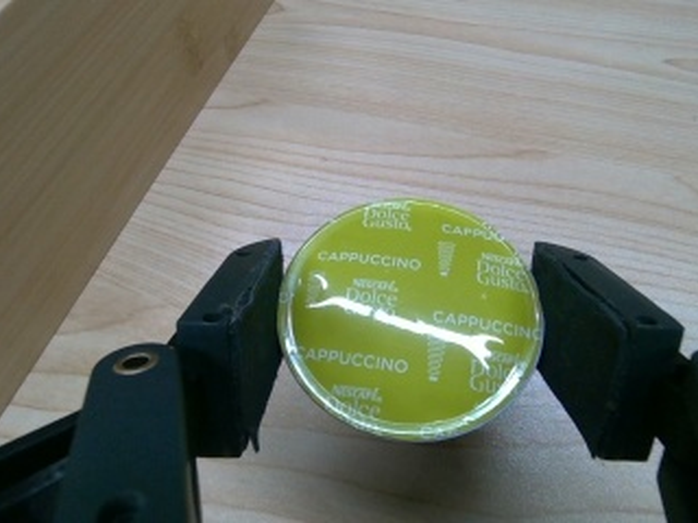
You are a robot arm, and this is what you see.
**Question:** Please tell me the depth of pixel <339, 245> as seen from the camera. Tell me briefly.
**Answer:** About 0.088 metres from the camera.

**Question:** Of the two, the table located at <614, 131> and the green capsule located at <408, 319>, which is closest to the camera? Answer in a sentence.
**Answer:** The green capsule is closer.

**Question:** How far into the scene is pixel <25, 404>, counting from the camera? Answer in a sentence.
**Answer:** I'd estimate 0.146 metres.

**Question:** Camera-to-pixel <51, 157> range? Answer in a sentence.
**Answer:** It's about 0.142 metres away.

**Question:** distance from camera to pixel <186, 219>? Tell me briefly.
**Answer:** Around 0.174 metres.

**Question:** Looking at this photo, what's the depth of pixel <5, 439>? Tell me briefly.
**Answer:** 0.142 metres, roughly.

